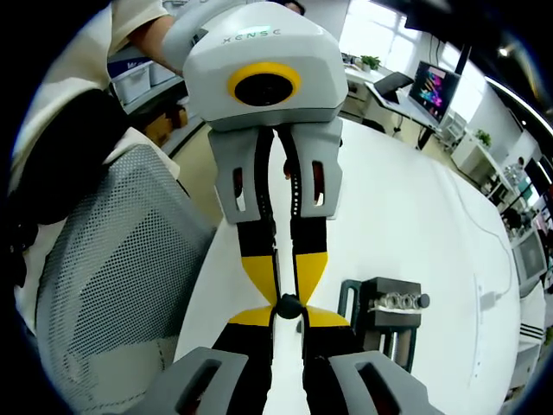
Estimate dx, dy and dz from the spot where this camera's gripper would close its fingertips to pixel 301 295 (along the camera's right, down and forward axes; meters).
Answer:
(0.006, -0.010, -0.008)

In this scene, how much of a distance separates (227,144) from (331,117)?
0.206 ft

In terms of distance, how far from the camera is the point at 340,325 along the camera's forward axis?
0.078 m

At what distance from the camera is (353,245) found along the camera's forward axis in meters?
0.260

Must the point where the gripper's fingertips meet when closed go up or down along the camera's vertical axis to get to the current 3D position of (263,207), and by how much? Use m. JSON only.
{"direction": "up", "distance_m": 0.070}

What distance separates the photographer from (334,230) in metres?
0.271

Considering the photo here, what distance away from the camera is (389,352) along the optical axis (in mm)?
148

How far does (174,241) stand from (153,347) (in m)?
0.151

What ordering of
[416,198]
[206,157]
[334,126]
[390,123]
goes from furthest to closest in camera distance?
[390,123], [206,157], [416,198], [334,126]

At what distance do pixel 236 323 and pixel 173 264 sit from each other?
0.175 metres

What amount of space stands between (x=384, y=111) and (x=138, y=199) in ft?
10.083

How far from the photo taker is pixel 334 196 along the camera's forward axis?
0.104 metres

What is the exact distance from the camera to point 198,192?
1202 mm

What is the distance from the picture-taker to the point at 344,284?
0.729ft

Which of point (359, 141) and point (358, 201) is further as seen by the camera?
point (359, 141)

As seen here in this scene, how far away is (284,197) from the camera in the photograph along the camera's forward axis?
29.3 cm

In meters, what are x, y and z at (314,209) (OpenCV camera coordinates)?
(0.017, -0.006, 0.106)

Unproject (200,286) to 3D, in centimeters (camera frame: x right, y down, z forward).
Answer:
(-10.8, 8.4, 20.2)

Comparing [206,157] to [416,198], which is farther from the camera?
[206,157]

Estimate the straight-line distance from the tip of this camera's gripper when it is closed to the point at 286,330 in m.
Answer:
0.092

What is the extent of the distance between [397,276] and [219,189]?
0.902ft

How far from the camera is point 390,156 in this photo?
425 mm

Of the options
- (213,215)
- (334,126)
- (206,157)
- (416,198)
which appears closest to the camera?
(334,126)

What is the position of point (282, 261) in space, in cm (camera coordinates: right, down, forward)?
(-0.5, 5.4, 23.5)

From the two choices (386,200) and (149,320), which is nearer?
(149,320)

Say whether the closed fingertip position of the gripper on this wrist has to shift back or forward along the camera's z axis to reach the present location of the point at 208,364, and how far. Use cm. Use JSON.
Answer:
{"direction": "back", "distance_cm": 8.0}

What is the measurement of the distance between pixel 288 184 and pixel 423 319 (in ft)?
1.080
